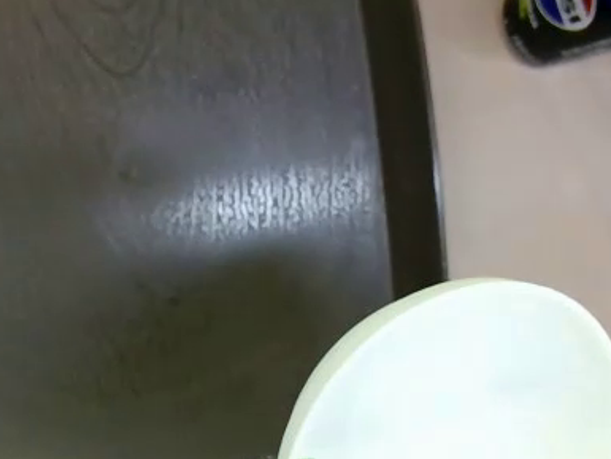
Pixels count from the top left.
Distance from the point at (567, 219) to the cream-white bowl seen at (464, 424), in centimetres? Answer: Roughly 21.8 centimetres.
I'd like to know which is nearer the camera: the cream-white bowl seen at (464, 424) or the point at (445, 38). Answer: The cream-white bowl seen at (464, 424), I think.
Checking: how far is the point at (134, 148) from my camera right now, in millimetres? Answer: Its depth is about 250 millimetres.
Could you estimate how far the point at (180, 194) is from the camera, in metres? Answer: It's about 0.259 metres away.
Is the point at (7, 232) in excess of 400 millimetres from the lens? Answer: nope
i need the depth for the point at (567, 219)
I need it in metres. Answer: About 0.333 metres.
